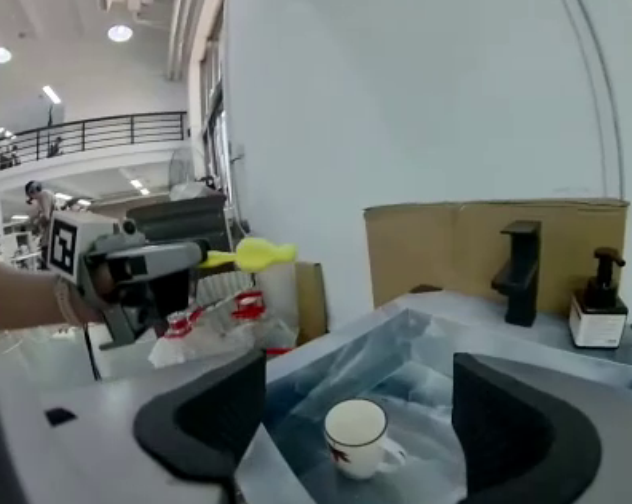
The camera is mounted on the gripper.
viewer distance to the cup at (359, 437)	23.6 centimetres
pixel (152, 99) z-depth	501.7 centimetres
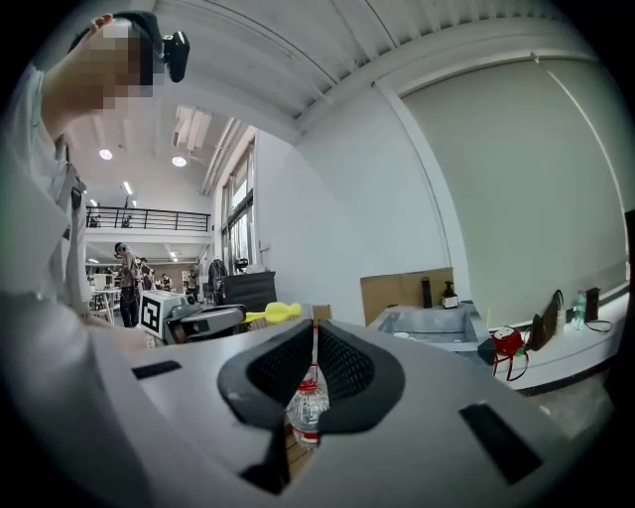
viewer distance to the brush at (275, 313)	22.1 centimetres
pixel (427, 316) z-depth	66.2 centimetres
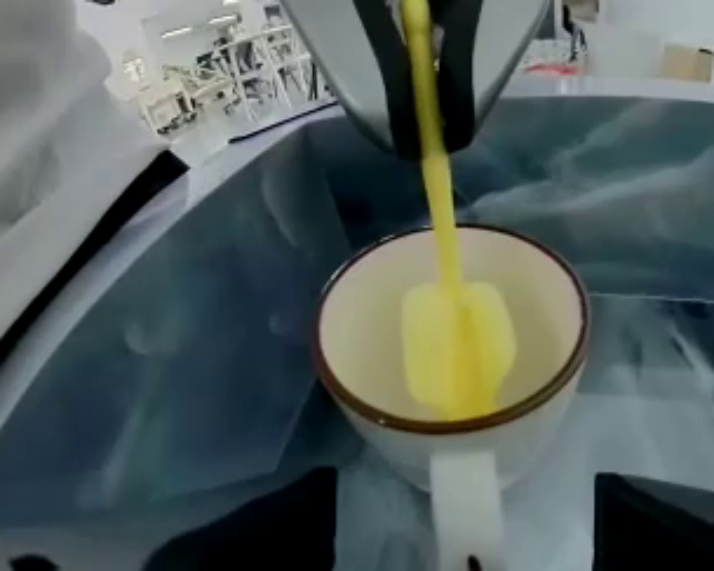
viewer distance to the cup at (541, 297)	8.6 centimetres
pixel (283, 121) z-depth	21.0 centimetres
